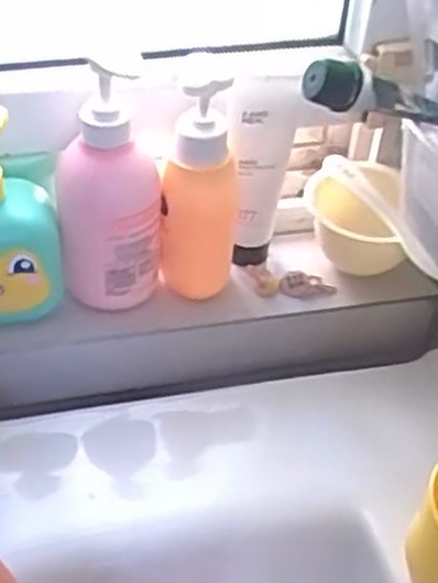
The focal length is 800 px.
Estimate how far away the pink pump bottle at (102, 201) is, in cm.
60.8
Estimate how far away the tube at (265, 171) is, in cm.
65.6
